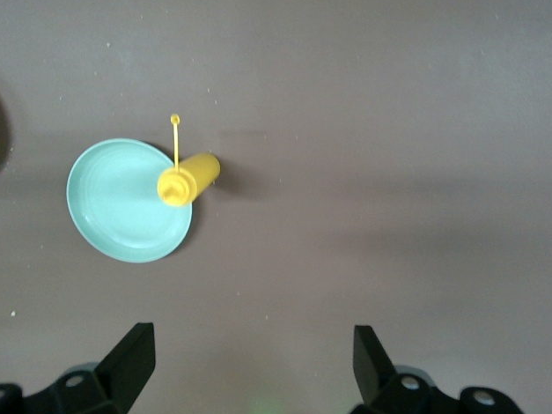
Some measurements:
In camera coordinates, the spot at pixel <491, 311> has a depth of 0.564 m.
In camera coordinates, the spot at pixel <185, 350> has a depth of 0.625 m.
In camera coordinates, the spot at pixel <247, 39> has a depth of 0.478 m.
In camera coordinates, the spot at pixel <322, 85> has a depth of 0.488 m.
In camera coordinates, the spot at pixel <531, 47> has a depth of 0.459 m.
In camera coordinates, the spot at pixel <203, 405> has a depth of 0.657 m.
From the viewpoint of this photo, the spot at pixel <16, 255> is 0.593 m away.
